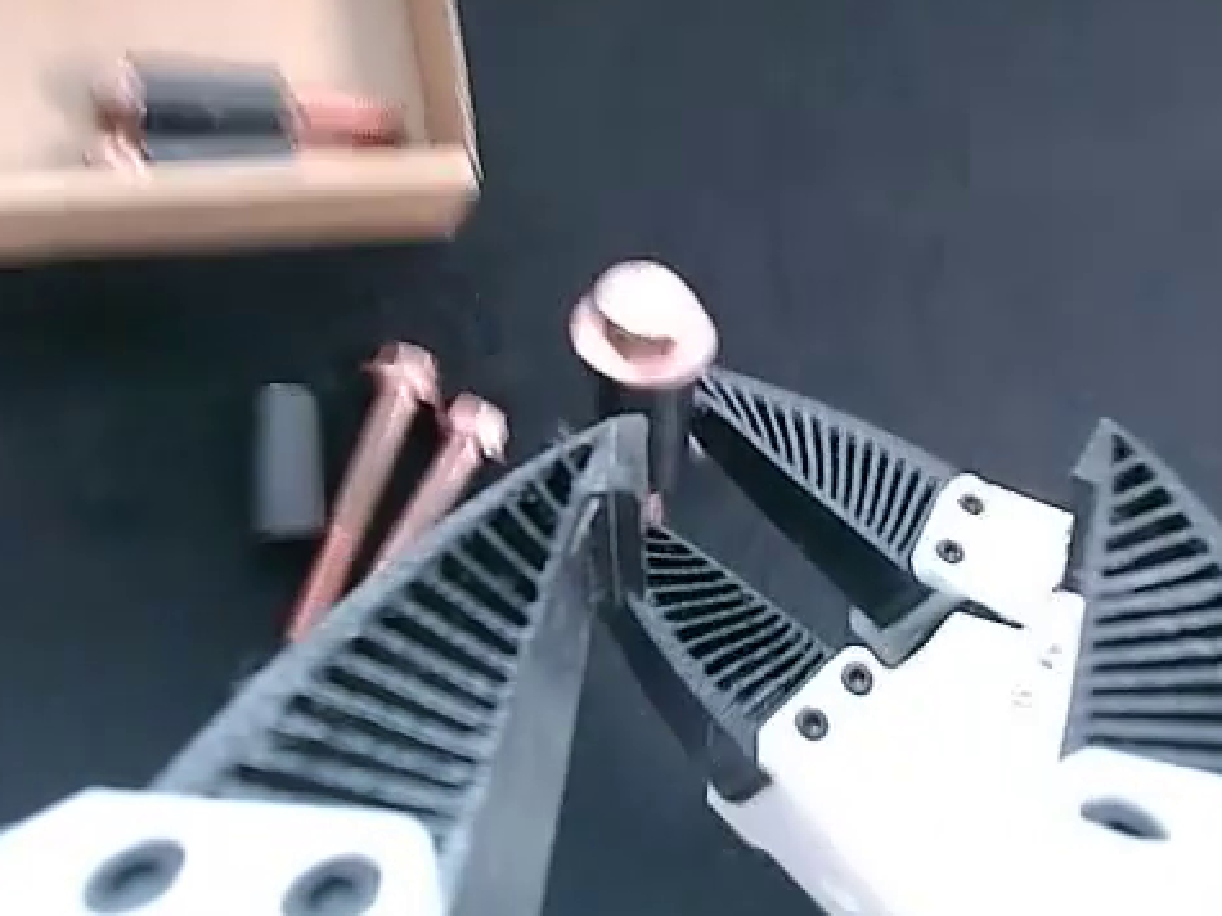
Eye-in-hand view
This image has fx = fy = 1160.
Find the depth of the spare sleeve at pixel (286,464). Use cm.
29.3 cm
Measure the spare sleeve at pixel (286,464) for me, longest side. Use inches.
1.6 in
